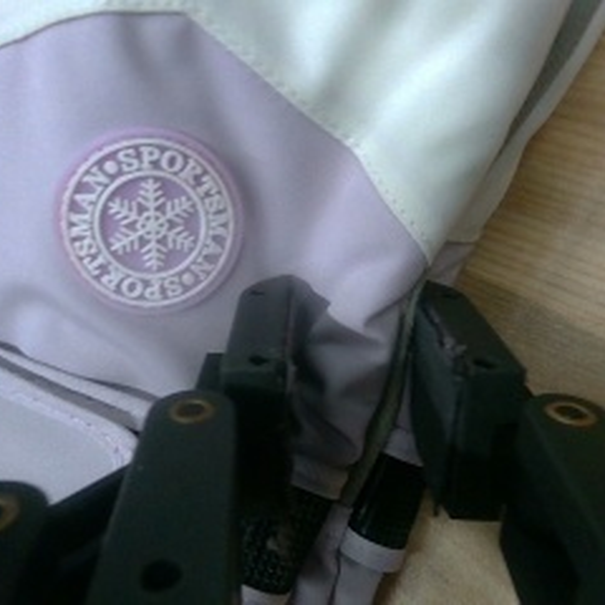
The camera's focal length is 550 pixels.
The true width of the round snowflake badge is 3 centimeters.
